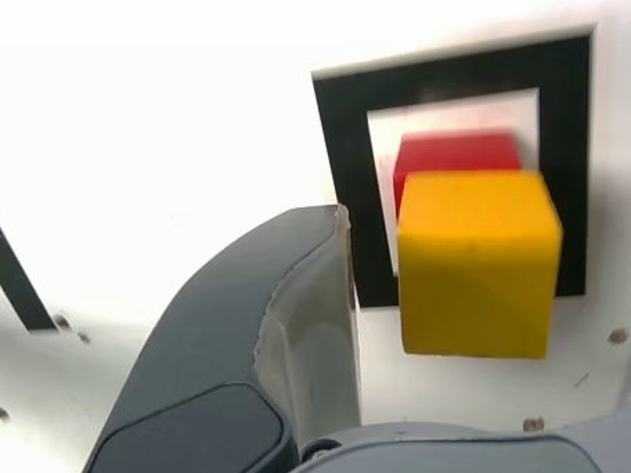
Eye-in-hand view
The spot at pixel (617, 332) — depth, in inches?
8.8 inches

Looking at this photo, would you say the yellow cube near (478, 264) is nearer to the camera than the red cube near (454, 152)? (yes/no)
Yes

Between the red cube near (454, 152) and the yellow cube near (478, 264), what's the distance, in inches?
2.3 inches

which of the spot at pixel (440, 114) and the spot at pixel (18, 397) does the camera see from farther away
The spot at pixel (18, 397)

